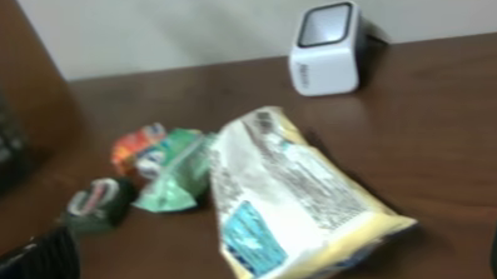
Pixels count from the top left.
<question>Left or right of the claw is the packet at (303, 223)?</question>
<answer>right</answer>
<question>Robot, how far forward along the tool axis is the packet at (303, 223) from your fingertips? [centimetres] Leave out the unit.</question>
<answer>14.4</answer>
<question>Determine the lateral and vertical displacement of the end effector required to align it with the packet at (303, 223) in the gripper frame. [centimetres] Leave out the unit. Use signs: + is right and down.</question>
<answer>1.7, 11.1</answer>
